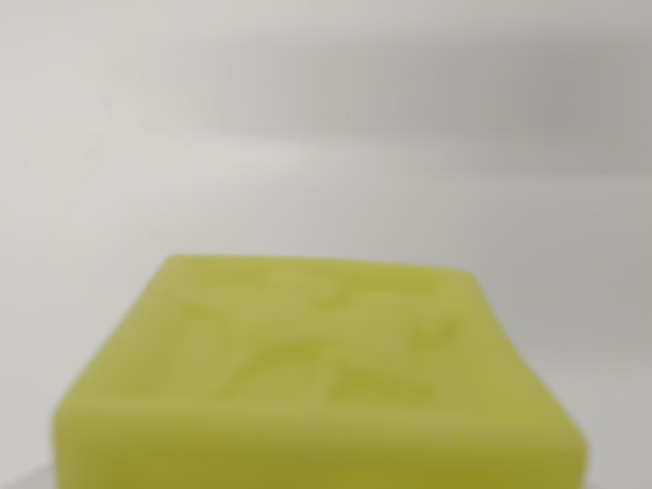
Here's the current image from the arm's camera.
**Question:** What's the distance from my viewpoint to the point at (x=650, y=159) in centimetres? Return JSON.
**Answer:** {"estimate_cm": 35.0}

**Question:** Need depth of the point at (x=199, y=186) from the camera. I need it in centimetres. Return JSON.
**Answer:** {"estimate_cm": 35.0}

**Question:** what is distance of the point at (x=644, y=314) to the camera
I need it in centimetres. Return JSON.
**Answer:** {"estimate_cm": 37.7}

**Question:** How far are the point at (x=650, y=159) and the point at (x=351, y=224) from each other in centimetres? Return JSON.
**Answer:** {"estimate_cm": 16.8}

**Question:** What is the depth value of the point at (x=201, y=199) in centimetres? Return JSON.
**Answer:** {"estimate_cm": 35.2}

